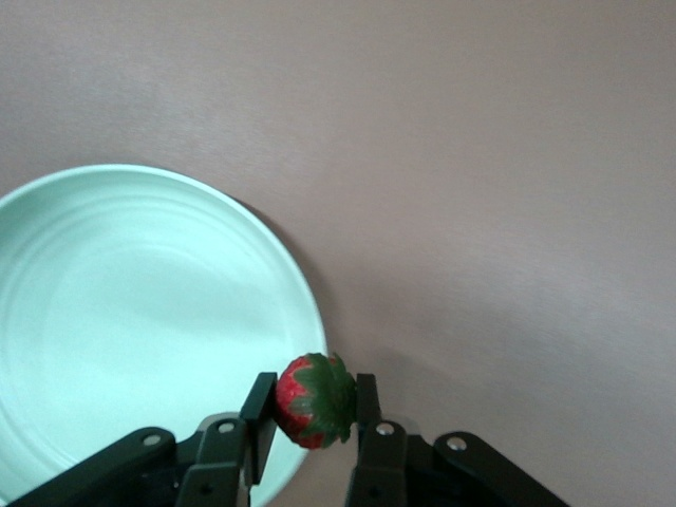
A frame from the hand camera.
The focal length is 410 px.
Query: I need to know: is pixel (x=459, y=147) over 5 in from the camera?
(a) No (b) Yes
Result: (b) Yes
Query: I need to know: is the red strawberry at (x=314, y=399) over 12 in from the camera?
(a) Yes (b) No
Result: (b) No
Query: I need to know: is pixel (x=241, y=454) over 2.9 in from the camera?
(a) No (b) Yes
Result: (b) Yes
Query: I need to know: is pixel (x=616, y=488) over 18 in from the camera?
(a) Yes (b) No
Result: (b) No
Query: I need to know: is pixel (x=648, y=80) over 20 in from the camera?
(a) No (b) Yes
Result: (a) No
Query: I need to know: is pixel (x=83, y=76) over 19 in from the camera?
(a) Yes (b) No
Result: (b) No
